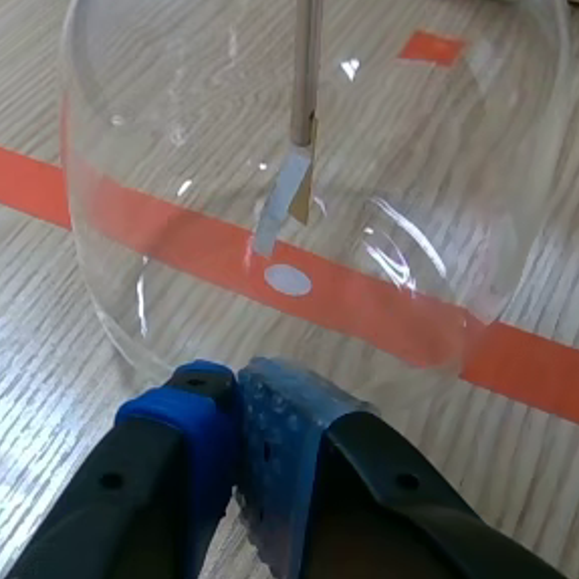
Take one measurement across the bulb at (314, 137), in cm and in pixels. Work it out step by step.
Physical size ≈ 14.3 cm
Opposite edges: (63, 137), (559, 137)
Apparent size = 559 - 63 = 496 px
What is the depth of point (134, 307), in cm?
19.2
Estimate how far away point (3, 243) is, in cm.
21.1
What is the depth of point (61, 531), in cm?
9.8
